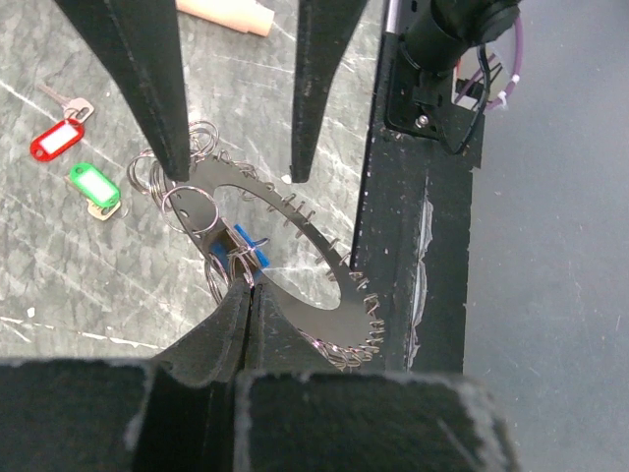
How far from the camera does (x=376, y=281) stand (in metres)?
0.40

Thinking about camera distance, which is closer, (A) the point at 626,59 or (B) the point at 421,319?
(B) the point at 421,319

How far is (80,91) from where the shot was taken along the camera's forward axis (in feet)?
1.20

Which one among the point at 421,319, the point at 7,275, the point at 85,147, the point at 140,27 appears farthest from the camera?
the point at 421,319

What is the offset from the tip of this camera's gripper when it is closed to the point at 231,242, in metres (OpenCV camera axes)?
(-0.012, -0.016, 0.017)

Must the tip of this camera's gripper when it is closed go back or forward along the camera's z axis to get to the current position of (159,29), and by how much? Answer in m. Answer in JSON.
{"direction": "back", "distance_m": 0.043}

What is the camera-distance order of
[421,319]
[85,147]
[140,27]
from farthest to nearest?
[421,319] > [85,147] > [140,27]

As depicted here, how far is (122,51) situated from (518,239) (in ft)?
1.47

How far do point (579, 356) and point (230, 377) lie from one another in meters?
0.48

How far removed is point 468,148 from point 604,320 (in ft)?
0.74

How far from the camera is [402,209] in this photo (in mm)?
430

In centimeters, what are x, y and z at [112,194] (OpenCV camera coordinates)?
(-17.4, -3.6, 34.9)

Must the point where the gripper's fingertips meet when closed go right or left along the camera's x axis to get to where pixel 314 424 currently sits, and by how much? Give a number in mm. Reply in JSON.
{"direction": "right", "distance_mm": 21}

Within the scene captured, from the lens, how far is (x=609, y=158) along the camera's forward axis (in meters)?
0.52

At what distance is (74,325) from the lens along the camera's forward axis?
1.050ft

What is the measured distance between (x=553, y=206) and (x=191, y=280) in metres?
0.39

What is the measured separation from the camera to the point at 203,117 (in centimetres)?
39.4

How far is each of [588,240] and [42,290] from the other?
0.54 meters

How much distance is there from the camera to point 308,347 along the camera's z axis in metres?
0.09

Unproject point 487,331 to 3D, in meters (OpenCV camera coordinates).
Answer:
(0.165, 0.092, 0.422)

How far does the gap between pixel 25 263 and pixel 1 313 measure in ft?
0.14

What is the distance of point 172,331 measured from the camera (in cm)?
34.1

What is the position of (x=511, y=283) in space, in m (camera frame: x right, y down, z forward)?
(0.195, 0.048, 0.443)

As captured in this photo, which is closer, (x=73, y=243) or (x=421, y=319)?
(x=73, y=243)

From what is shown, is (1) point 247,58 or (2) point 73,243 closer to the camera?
(2) point 73,243

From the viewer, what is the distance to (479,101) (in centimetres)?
47.8

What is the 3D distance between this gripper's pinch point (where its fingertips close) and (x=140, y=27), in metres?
0.09
